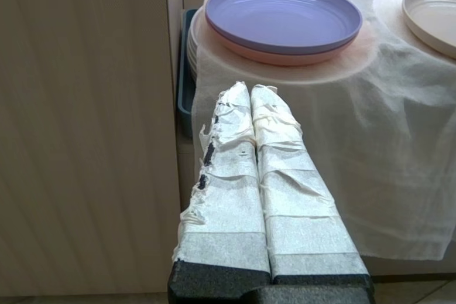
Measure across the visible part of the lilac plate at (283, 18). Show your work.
Real size ≈ 19.9 cm
Opposite edges: (205, 14), (361, 22)
Apparent size = √((361 − 205)² + (22 − 14)²) = 156 px
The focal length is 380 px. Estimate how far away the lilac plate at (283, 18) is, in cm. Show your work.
Depth = focal length × real size ÷ apparent size = 380 × 19.9 ÷ 156 = 48.5 cm
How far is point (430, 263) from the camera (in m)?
0.729
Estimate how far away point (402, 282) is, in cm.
75.9
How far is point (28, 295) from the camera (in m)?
0.682
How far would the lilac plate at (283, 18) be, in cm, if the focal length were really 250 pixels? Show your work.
Depth = focal length × real size ÷ apparent size = 250 × 19.9 ÷ 156 = 31.9 cm
